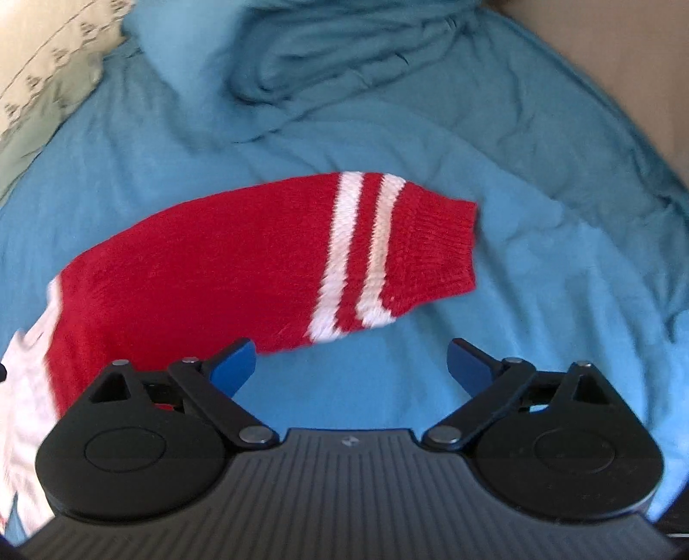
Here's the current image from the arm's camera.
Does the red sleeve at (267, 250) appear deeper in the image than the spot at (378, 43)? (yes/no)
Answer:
no
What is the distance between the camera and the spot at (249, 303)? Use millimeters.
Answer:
239 mm
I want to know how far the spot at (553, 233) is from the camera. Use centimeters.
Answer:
24.5 cm
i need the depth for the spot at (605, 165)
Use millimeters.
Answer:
275 mm
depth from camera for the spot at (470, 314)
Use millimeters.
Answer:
233 mm
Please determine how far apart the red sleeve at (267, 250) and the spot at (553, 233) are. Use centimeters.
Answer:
25.0 cm
